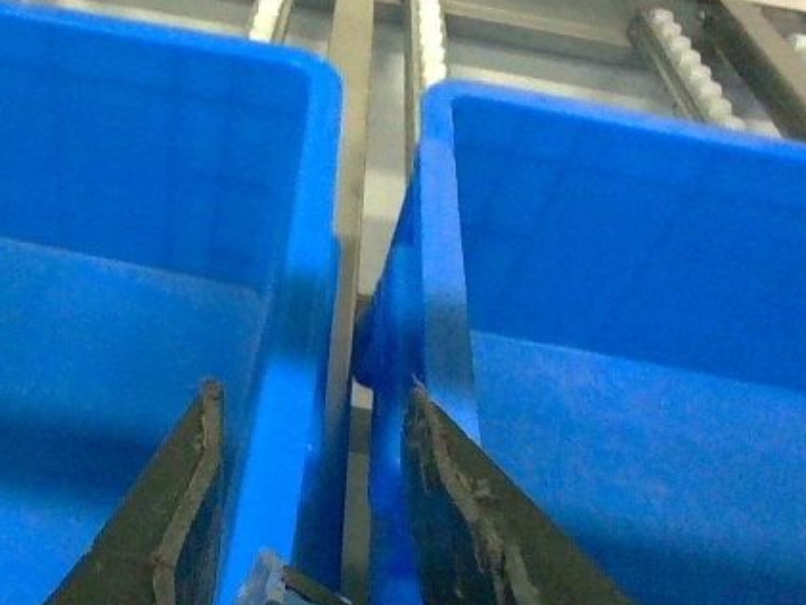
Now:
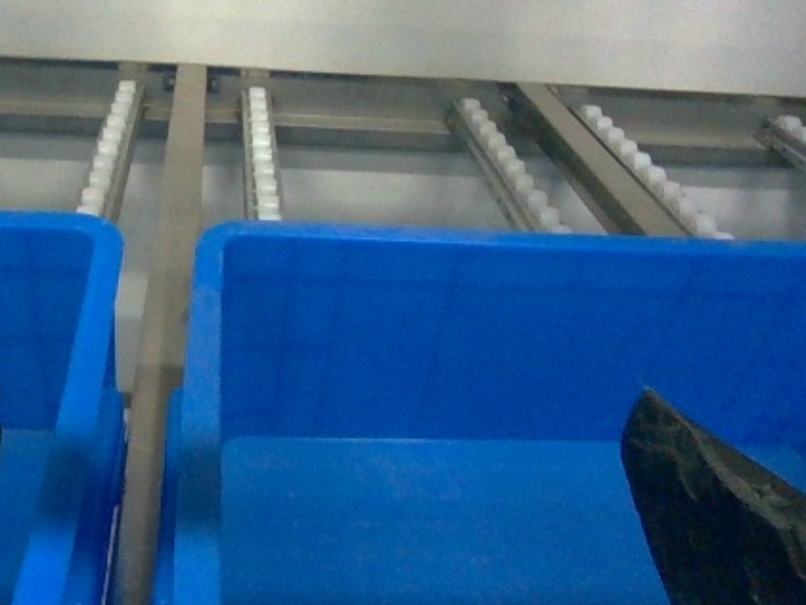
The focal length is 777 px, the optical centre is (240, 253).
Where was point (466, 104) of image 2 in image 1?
[657, 15]
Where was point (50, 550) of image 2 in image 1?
[291, 389]
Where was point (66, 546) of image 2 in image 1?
[307, 388]
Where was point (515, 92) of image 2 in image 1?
[717, 9]
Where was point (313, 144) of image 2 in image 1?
[476, 38]
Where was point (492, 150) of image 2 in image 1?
[684, 68]
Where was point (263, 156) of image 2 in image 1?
[433, 39]
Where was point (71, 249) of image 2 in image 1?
[279, 86]
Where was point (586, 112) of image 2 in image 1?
[797, 41]
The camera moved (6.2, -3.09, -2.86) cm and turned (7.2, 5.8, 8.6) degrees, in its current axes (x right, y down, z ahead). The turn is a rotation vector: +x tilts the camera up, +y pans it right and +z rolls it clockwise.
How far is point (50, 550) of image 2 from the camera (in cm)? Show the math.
Same point in image 1: (291, 389)
Lens distortion: small
Without the rotation = (291, 389) rotated by (-7.2, -5.8, -8.6) degrees = (241, 488)
Disparity in x = 241 − 50 = 191 px
Pixels from centre = 241 − 240 = 1 px
Depth = (focal length × move right − pixels from centre × move ahead) / disparity = (777 × 6.2 − 1 × (-2.86)) / 191 = (4817.4 − (-2.86)) / 191 = 4820.26 / 191 = 25.2 cm
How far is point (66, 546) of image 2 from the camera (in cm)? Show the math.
Same point in image 1: (307, 388)
Lens distortion: small
Without the rotation = (307, 388) rotated by (-7.2, -5.8, -8.6) degrees = (257, 484)
Disparity in x = 257 − 66 = 191 px
Pixels from centre = 257 − 240 = 17 px
Depth = (focal length × move right − pixels from centre × move ahead) / disparity = (777 × 6.2 − 17 × (-2.86)) / 191 = (4817.4 − (-48.62)) / 191 = 4866.02 / 191 = 25.5 cm
